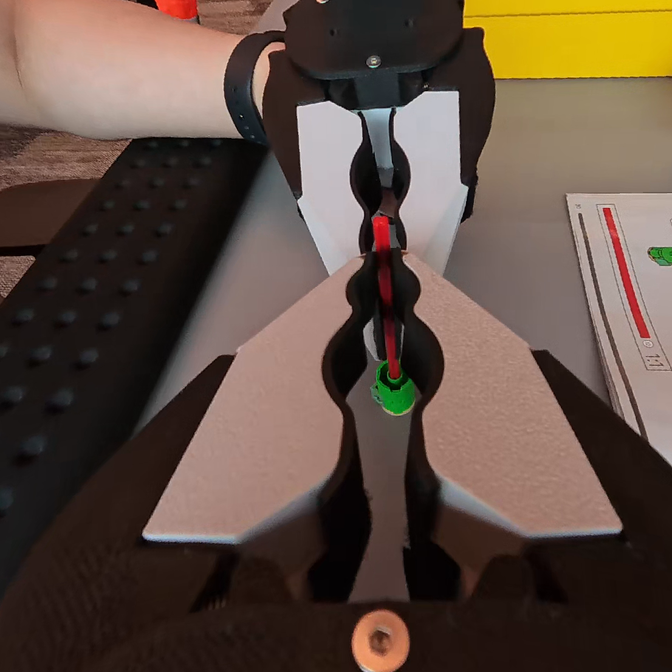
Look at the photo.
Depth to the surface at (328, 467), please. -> Maybe 7.5 centimetres.
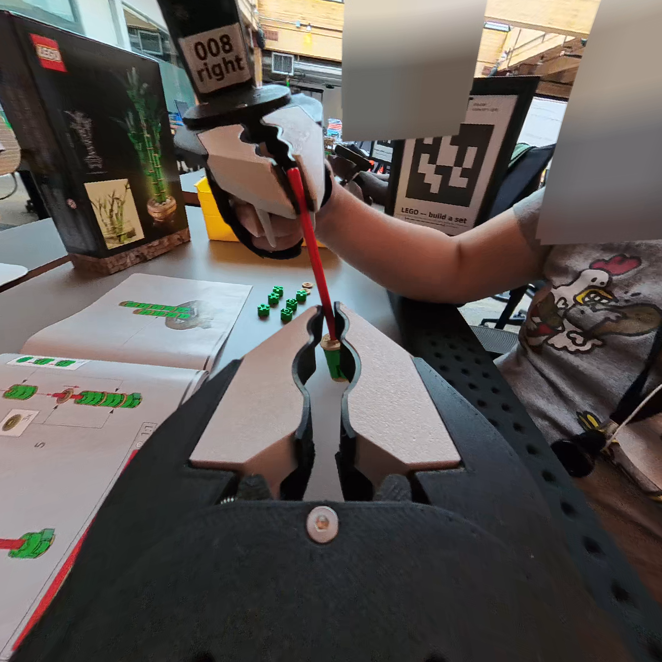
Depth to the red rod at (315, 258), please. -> Maybe 12.4 centimetres.
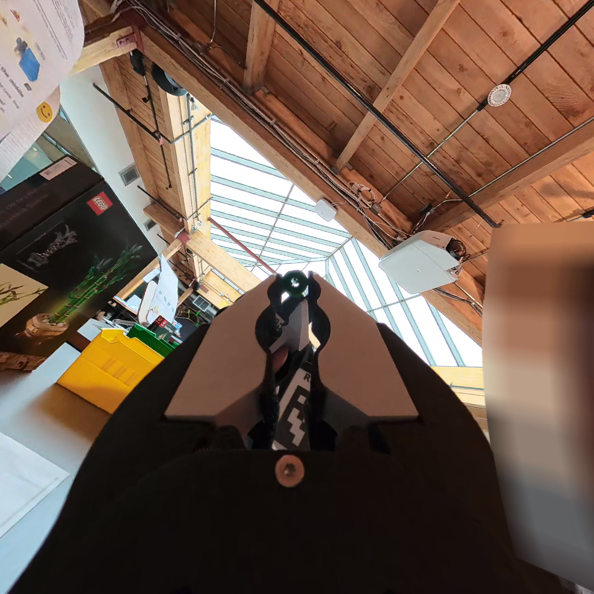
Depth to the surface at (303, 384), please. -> Maybe 70.8 centimetres.
